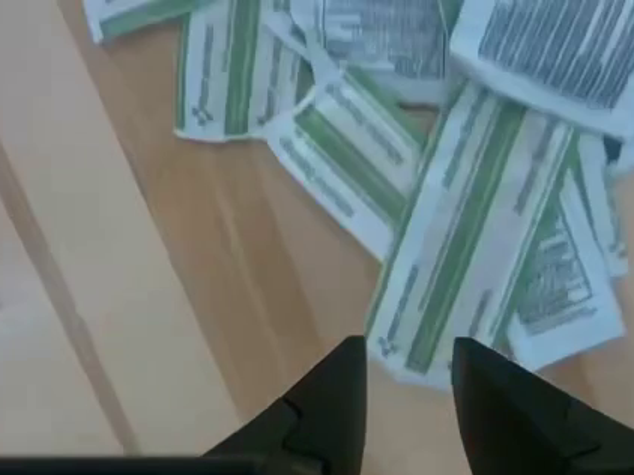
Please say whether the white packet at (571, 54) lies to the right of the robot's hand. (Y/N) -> Y
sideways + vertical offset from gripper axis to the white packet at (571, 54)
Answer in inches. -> right: 1.7 in, then up: 2.5 in
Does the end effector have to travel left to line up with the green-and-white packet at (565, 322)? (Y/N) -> N
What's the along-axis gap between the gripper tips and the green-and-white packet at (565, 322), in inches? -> 1.3 in
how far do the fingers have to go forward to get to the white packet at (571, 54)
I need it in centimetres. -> 4.0 cm
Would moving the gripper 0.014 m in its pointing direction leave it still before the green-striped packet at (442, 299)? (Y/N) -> Y
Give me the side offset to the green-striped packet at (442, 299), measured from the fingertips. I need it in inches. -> right: 0.5 in
